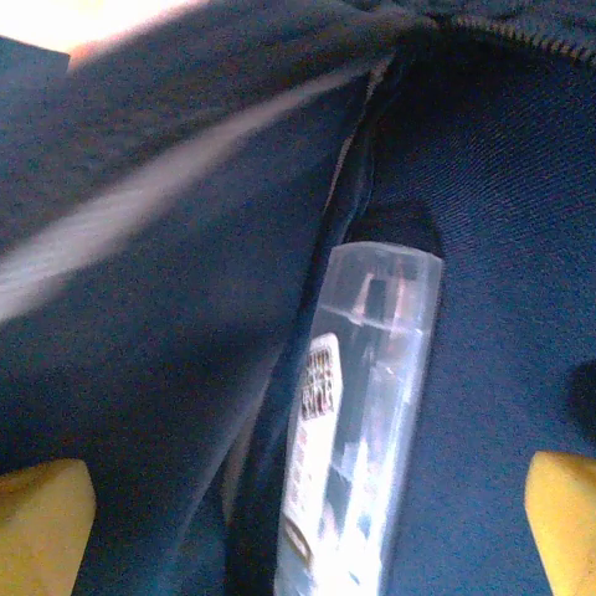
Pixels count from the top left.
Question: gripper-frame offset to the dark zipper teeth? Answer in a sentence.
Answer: It needs 0.055 metres right, 0.073 metres up and 0.041 metres forward.

